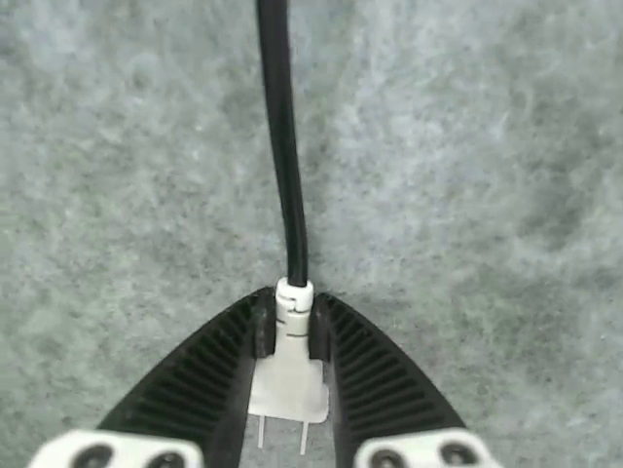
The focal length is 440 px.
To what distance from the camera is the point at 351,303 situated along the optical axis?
12.0 centimetres

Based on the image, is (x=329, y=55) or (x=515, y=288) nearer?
(x=329, y=55)

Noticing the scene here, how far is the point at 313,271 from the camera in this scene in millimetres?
115

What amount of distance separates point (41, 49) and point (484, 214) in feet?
0.34

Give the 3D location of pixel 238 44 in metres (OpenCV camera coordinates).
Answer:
(-0.014, -0.038, 0.091)

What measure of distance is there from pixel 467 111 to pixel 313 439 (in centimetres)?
10.9

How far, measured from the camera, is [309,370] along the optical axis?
0.12 meters

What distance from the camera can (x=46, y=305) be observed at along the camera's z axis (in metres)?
0.12

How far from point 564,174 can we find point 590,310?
0.04 metres

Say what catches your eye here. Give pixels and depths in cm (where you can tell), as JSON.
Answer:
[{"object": "white plug", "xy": [289, 375], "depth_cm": 12.2}, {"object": "black cord", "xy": [280, 146]}]

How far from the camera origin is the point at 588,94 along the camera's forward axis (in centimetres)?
9.8

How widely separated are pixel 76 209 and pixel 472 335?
0.11m

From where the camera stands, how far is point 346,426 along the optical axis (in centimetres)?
8.3

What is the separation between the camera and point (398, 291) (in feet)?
0.39

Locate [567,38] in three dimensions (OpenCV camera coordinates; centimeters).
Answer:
(5.5, -4.0, 9.3)

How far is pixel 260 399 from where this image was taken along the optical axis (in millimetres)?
125

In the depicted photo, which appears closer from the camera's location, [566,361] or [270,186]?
[270,186]

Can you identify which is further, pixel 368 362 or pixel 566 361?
pixel 566 361
